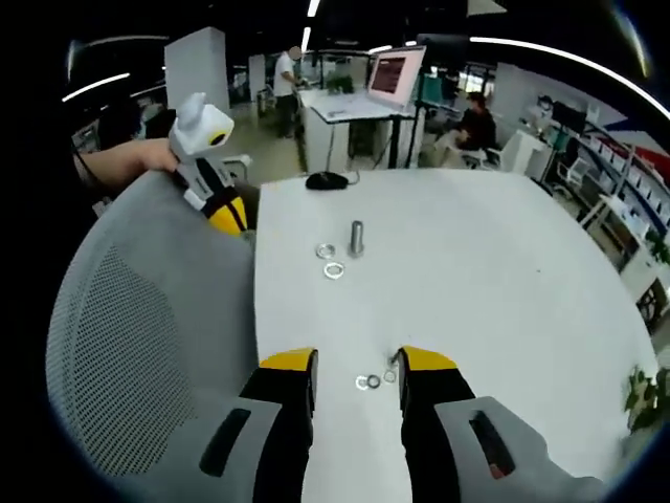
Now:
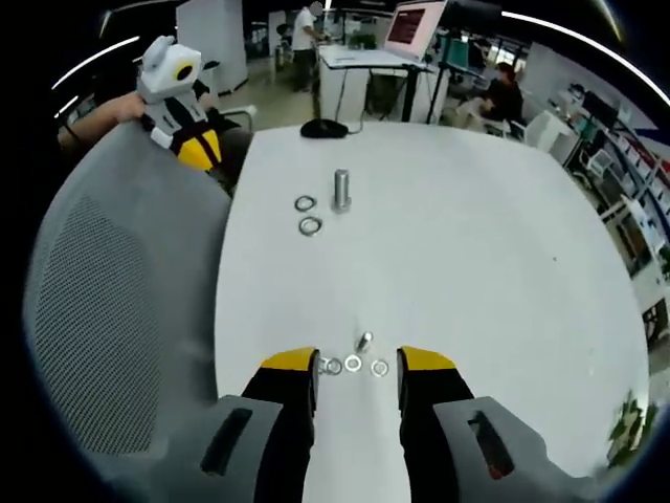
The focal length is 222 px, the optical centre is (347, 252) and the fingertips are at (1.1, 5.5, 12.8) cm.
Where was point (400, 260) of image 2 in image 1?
[411, 292]
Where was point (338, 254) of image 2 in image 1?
[360, 292]
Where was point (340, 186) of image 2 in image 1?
[356, 235]
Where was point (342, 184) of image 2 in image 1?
[358, 234]
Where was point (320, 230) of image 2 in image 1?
[342, 273]
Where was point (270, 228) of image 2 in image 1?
[297, 275]
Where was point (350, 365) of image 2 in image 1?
[371, 383]
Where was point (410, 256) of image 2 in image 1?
[419, 287]
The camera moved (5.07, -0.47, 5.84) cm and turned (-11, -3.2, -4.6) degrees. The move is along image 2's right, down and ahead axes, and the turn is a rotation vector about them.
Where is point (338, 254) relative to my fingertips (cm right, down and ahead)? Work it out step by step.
In image 1: (360, 292)
Lens distortion: small
Corrected for the turn = (360, 292) rotated by (11, 3.2, 4.6) degrees = (371, 250)
Disparity in x = 371 - 338 = 33 px
Pixels from centre = 371 - 347 = 24 px
Depth = (focal length * move right - pixels from centre * move ahead) / disparity = (222 * 5.07 - 24 * 5.84) / 33 = (1125.54 - 140.16) / 33 = 985.38 / 33 = 29.9 cm
Right of the camera = (x - centre x) * depth / focal length = (338 - 347) * 29.9 / 222 = -1.2 cm
Down from the camera = (y - centre y) * depth / focal length = (254 - 252) * 29.9 / 222 = 0.3 cm
From the fingertips = (right, down, depth) - fingertips = (-1.2, 0.3, 29.9) - (1.1, 5.5, 12.8) = (-2.3, -5.2, 17.1) cm
Is that point where the fingertips would close? no
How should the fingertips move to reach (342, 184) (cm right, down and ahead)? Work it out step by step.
In image 1: (358, 234)
Lens distortion: small
Corrected for the turn = (358, 234) rotated by (11, 3.2, 4.6) degrees = (374, 191)
Disparity in x = 374 - 342 = 32 px
Pixels from centre = 374 - 347 = 27 px
Depth = (focal length * move right - pixels from centre * move ahead) / disparity = (222 * 5.07 - 27 * 5.84) / 32 = (1125.54 - 157.68) / 32 = 967.86 / 32 = 30.2 cm
Right of the camera ≈ -0.6 cm
Down from the camera ≈ -9.4 cm
From the fingertips = (right, down, depth) - fingertips = (-0.6, -9.4, 30.2) - (1.1, 5.5, 12.8) = (-1.7, -14.9, 17.4) cm
Is that point where the fingertips would close? no
